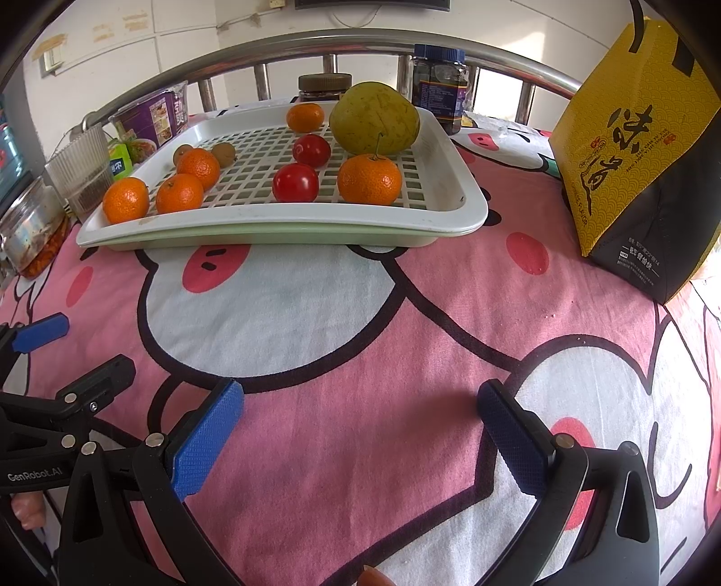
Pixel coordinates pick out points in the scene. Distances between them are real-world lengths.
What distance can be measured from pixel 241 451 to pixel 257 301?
0.251ft

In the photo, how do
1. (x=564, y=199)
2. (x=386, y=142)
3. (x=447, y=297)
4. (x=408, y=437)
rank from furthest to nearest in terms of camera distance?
(x=564, y=199)
(x=386, y=142)
(x=447, y=297)
(x=408, y=437)

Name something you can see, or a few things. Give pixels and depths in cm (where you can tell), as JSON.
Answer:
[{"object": "large yellow-green pear", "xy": [374, 118], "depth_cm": 17.2}, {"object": "yellow bag", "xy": [640, 171]}, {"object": "white slotted tray", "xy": [468, 203], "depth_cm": 13.4}]

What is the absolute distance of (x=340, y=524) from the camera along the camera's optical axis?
79 millimetres

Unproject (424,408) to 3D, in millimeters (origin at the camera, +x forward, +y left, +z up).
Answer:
(107, -27, -44)

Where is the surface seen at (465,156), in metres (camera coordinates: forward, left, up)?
(0.252, -0.115, 0.156)

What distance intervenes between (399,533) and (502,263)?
0.515 ft

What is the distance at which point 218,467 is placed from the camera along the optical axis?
0.09 m

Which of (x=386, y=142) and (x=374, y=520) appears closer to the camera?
(x=374, y=520)

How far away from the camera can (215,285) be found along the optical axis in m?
0.15

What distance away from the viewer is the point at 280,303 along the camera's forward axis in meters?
0.14

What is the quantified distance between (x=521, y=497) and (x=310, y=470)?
0.293 feet

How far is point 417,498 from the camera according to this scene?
0.09 meters

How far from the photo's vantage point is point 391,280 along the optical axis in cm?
14.8

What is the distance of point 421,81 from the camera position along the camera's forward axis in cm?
24.1

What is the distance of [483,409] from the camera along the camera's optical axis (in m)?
0.10

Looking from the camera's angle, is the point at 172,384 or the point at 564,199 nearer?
the point at 172,384

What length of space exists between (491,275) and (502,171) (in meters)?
0.16
